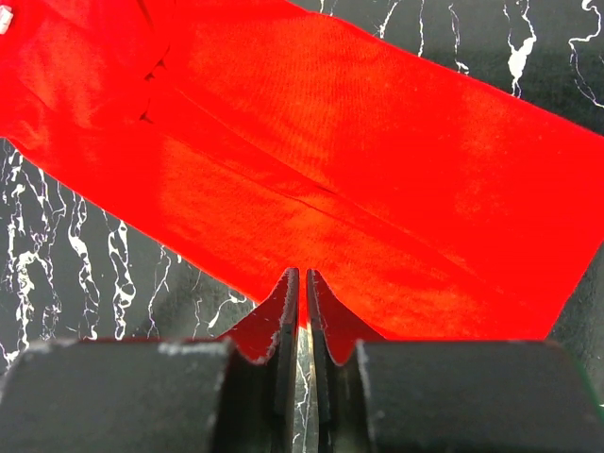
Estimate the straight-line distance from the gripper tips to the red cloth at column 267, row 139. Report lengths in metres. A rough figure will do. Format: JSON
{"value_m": 0.19}
